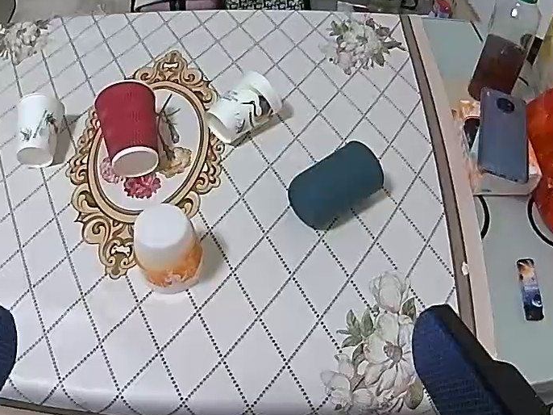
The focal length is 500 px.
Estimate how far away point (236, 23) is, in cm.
91.6
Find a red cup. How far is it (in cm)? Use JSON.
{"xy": [128, 128], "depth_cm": 68.0}
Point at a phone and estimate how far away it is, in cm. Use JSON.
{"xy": [505, 136], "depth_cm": 64.4}
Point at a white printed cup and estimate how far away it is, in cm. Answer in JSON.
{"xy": [247, 108], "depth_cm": 74.8}
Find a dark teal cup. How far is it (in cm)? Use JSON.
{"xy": [335, 185], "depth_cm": 61.4}
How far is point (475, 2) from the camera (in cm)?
122.5
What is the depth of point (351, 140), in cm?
72.6
